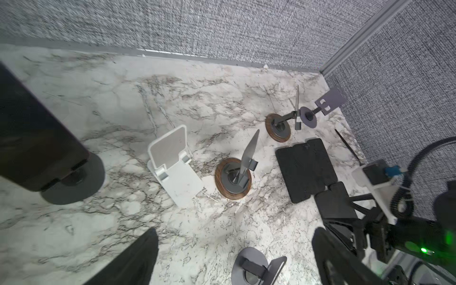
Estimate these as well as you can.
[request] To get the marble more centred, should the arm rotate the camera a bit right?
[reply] No.
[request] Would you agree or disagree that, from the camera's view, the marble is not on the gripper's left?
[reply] Disagree.
